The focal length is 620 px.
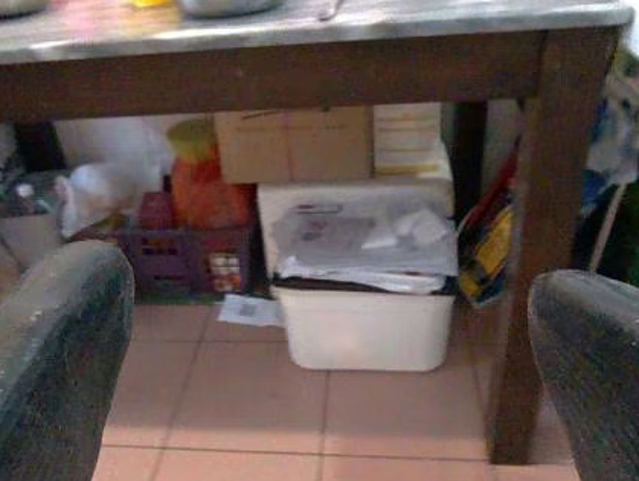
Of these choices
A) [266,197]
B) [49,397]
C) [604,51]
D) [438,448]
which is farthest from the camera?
[266,197]

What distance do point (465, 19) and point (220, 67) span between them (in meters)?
0.26

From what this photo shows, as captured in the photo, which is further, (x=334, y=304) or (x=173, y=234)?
(x=173, y=234)

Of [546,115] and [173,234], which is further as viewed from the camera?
[173,234]

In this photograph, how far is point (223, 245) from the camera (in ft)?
4.33

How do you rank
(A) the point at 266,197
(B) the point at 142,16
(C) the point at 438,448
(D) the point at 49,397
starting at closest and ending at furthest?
1. (D) the point at 49,397
2. (B) the point at 142,16
3. (C) the point at 438,448
4. (A) the point at 266,197

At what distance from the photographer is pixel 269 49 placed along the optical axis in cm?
64.6

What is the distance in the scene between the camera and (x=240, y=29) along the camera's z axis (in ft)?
2.05

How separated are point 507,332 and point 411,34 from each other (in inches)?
17.12

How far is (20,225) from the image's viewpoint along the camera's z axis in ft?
4.16

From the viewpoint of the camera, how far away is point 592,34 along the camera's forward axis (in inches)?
24.39

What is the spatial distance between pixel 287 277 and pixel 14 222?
62.9cm

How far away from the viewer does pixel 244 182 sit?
4.048 ft

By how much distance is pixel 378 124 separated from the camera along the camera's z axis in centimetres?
117.9

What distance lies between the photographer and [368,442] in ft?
3.43

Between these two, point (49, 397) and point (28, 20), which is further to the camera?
point (28, 20)

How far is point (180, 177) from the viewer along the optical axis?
1282mm

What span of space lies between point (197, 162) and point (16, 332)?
1223 mm

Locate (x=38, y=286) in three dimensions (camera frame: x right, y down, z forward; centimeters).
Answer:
(-3.7, 0.6, 7.9)

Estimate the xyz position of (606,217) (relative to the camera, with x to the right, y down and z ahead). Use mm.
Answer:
(472, -38, 1038)

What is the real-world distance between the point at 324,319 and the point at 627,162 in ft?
1.77

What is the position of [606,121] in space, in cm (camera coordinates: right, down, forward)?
(43.0, -17.9, 94.5)

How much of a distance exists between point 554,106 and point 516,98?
4.0 centimetres
